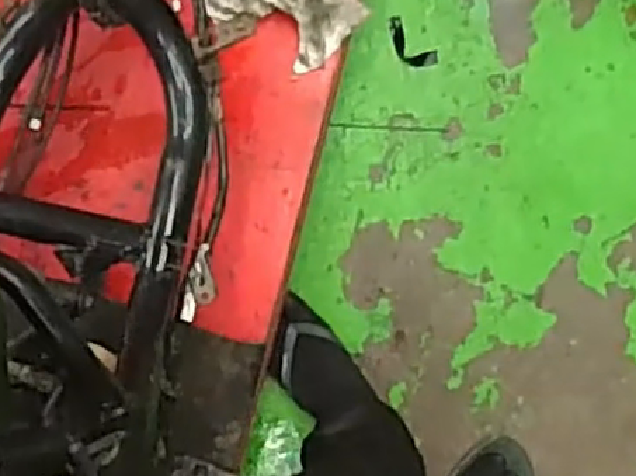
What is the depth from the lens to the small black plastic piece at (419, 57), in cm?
127.4
